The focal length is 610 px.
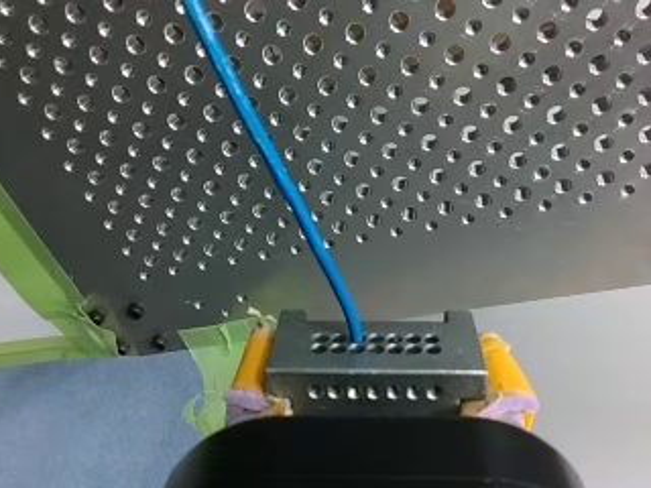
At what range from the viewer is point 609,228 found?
1.042 ft

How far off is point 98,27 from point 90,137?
60mm

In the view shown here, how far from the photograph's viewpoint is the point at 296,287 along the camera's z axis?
14.81 inches

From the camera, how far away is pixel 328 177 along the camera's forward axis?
32.2 centimetres

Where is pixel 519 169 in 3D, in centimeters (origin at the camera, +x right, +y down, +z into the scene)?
(9.8, -3.7, 30.3)

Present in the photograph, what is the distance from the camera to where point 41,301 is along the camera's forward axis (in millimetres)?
417

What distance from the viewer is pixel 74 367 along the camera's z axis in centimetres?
56.9

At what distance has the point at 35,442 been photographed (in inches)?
23.11

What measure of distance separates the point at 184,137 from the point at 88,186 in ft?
0.23

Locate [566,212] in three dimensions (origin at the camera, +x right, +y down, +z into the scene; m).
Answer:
(0.127, -0.017, 0.315)

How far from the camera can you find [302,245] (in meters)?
0.35

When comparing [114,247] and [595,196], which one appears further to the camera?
[114,247]

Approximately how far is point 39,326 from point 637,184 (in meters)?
0.39

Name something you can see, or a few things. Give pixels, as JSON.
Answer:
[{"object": "blue cable", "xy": [271, 161]}, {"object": "grey perforated connector block", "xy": [373, 354]}]

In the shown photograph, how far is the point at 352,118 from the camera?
29.9cm

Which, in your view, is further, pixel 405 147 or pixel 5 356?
pixel 5 356

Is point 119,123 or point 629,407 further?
point 629,407

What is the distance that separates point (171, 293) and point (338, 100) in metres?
0.17
